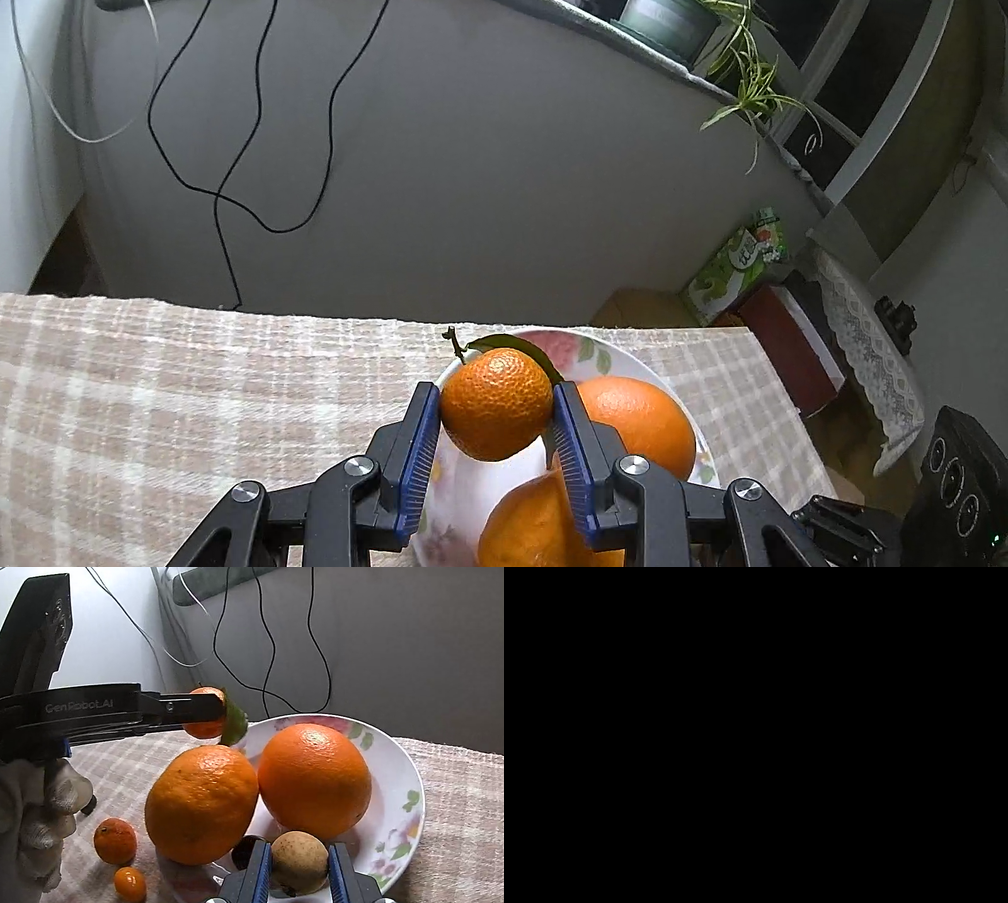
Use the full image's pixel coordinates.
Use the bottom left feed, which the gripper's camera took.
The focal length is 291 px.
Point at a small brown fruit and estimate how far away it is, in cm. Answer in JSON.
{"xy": [300, 861], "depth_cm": 11.5}
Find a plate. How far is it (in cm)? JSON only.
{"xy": [412, 782], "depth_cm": 16.9}
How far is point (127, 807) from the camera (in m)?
0.256
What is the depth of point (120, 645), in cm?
48.3
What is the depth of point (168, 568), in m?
0.497
